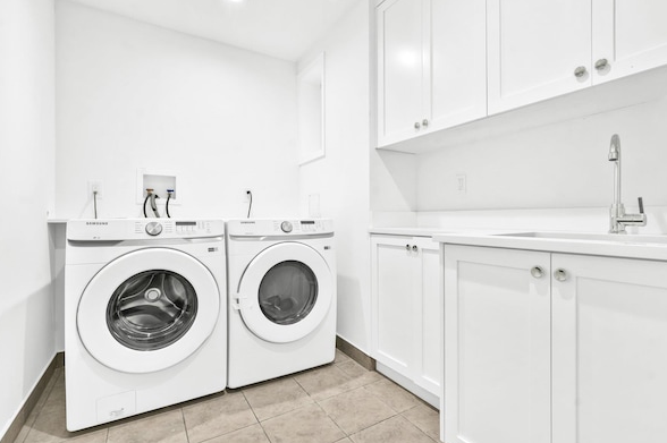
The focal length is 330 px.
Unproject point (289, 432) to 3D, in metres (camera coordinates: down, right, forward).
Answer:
(0.92, -0.19, 1.46)

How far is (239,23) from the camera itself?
2.34 meters

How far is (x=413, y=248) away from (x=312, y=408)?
0.93 meters

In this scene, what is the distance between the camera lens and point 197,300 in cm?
164

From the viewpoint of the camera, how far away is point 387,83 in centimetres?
197

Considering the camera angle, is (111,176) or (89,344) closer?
(89,344)

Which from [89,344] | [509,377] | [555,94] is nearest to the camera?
[509,377]

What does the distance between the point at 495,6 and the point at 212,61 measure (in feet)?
6.73

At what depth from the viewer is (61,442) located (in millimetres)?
1407

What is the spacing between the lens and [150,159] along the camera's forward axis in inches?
93.3

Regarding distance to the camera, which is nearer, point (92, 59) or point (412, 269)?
point (412, 269)

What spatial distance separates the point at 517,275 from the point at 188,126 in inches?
93.9

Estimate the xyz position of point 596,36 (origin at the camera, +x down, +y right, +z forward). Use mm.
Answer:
(-611, 869, 1082)

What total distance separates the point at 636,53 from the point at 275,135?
234 centimetres

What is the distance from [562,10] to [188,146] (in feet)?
7.61

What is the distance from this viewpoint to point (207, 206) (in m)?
2.54

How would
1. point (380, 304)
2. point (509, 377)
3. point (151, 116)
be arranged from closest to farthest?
point (509, 377), point (380, 304), point (151, 116)

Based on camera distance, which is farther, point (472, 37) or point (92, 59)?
point (92, 59)

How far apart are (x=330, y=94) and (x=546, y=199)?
160 centimetres

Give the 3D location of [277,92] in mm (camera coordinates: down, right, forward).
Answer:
(-1110, -479, 2851)

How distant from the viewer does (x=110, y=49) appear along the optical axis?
2.26 m

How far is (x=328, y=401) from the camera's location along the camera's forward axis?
1697mm

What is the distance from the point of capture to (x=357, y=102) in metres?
2.16
